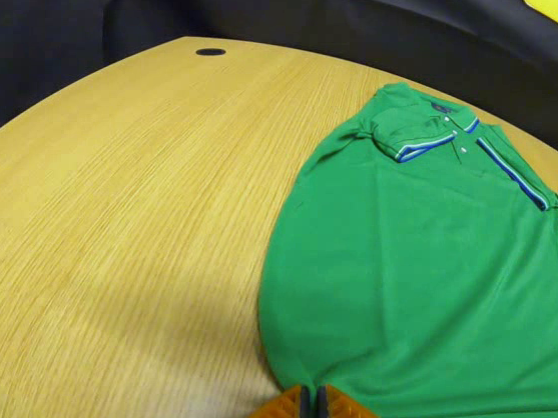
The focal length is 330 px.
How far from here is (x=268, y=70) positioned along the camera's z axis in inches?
18.01

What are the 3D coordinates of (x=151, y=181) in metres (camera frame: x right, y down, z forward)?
(-0.096, -0.026, 0.229)

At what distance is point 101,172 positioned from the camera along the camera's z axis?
0.231 metres

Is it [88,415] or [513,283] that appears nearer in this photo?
[88,415]

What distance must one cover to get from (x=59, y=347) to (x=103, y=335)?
1.14 inches

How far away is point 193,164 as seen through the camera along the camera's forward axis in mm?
249

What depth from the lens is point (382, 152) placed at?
29.8 cm

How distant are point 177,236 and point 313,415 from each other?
0.140 m

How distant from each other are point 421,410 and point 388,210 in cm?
16.4

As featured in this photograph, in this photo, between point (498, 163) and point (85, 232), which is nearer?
point (85, 232)

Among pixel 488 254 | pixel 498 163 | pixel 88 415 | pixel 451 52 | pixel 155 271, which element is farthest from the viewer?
pixel 451 52

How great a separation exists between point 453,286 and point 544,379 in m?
0.106

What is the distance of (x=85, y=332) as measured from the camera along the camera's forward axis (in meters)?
0.136

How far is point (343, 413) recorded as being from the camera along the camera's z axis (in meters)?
0.100

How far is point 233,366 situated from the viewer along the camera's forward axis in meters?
0.136

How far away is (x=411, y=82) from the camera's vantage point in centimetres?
55.7

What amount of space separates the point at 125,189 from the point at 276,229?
0.389 ft

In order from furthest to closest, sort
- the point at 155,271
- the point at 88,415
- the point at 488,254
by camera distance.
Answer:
the point at 488,254, the point at 155,271, the point at 88,415

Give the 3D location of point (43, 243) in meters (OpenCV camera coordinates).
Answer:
(-0.160, 0.017, 0.174)

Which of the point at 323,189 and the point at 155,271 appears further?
the point at 323,189

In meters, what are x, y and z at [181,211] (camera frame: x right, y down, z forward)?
(-0.065, 0.000, 0.210)

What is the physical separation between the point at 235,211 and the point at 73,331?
134 mm

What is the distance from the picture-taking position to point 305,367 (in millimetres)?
137
